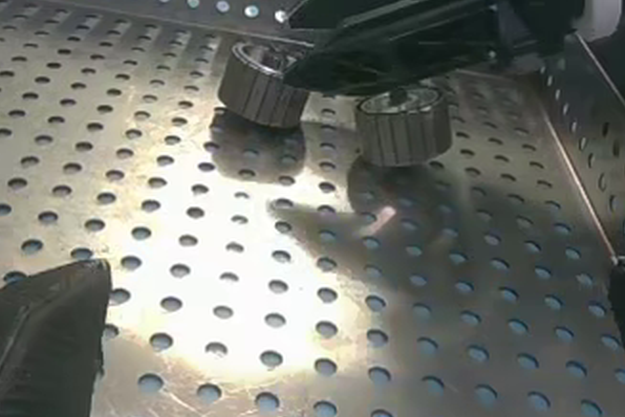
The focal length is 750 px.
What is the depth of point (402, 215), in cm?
26.8
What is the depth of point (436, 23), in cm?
25.4
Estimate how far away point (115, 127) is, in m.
0.288
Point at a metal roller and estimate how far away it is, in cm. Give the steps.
Position in the image: (257, 92)
Opposite edges: (226, 71), (305, 99)
Size in the image = √((305 − 226)² + (99 − 71)²) = 84 px
Actual size ≈ 3.4 cm
Distance = focal length × actual size / size in the image = 750 × 3.4 / 84 = 30.4 cm
